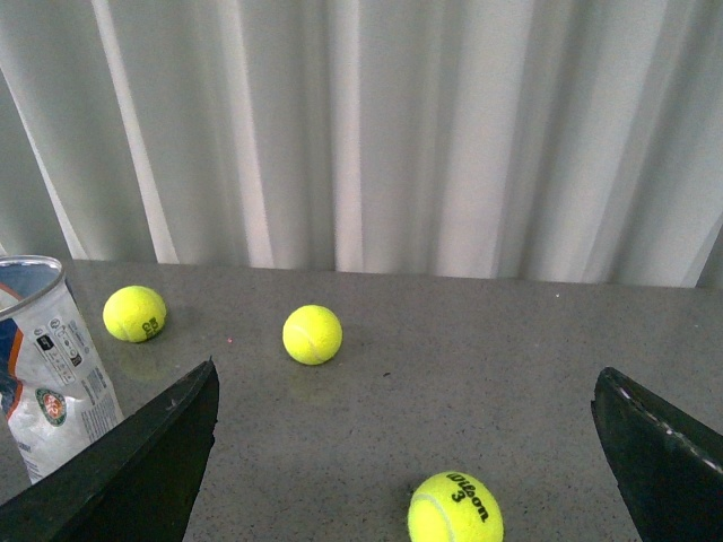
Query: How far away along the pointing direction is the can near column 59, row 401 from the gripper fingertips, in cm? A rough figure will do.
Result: Roughly 13 centimeters ahead of the tips.
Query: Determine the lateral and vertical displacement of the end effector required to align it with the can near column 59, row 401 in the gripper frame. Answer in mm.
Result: You'd move 198 millimeters left and 138 millimeters down.
